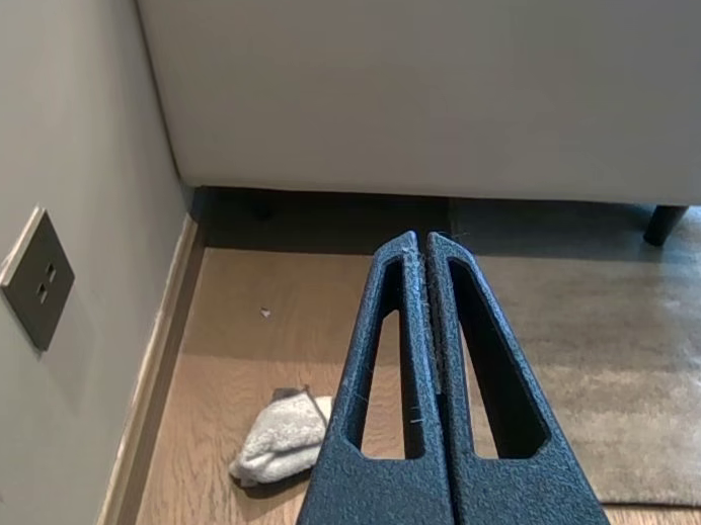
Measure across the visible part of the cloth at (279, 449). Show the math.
True size ~ 12.2 cm
Edge pixels: (260, 485), (311, 395)
Apparent size = sqrt((311 - 260)**2 + (485 - 395)**2) = 103 px
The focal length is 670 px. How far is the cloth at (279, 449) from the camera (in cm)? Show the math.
Distance from the camera = focal length * true size / apparent size = 670 * 12.2 / 103 = 79.4 cm
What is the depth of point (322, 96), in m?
0.807
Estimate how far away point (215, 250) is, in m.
1.048
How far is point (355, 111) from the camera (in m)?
0.822
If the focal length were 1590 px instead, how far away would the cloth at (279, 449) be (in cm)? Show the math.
Distance from the camera = focal length * true size / apparent size = 1590 * 12.2 / 103 = 188.3 cm
